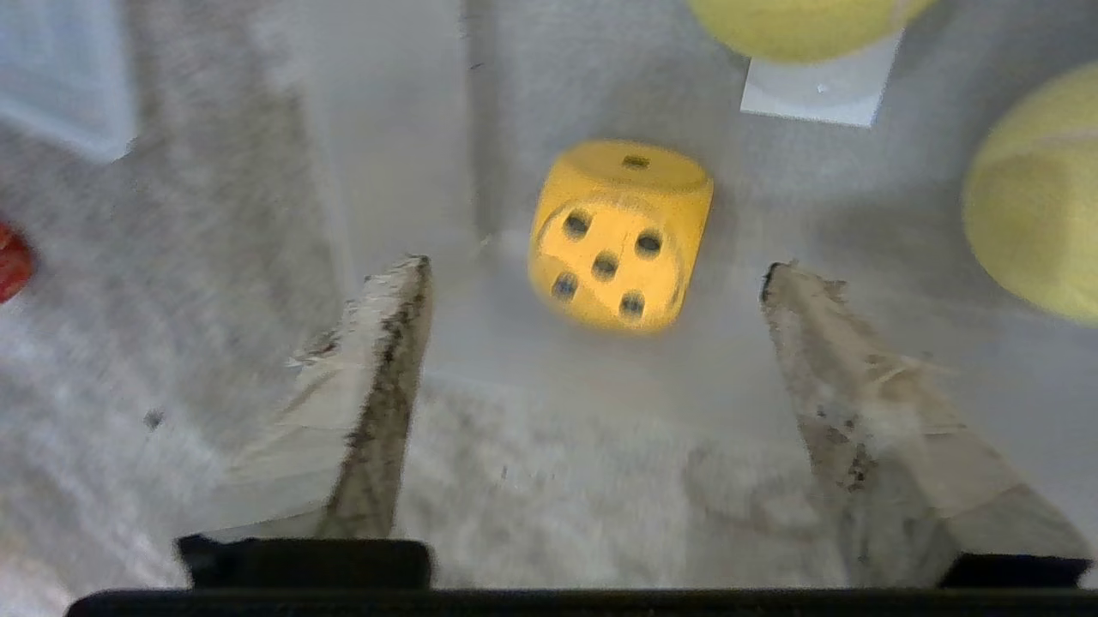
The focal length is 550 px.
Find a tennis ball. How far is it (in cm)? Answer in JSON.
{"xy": [1031, 187], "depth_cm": 14.1}
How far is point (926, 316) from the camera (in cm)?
19.8
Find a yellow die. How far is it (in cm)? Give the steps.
Location: (627, 194)
Opposite edges: (536, 213), (696, 255)
Apparent size = √((696 - 536)² + (255 - 213)²) = 165 px
Real size ≈ 5.2 cm
Distance from the camera = focal length · real size / apparent size = 550 · 5.2 / 165 = 17.3 cm
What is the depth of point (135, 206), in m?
0.305
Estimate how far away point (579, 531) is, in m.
0.311
